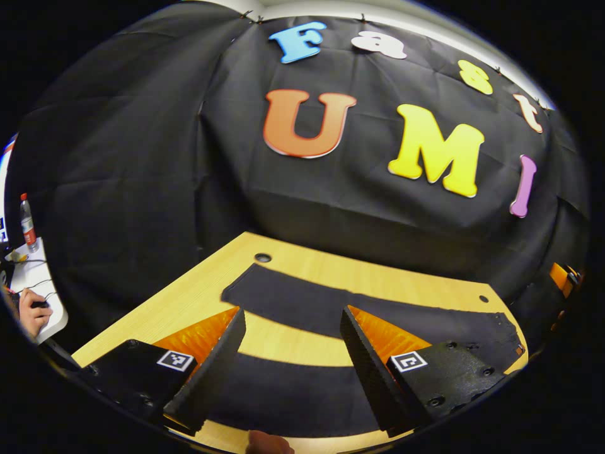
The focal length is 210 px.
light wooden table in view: yes
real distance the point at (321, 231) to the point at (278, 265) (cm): 22.0
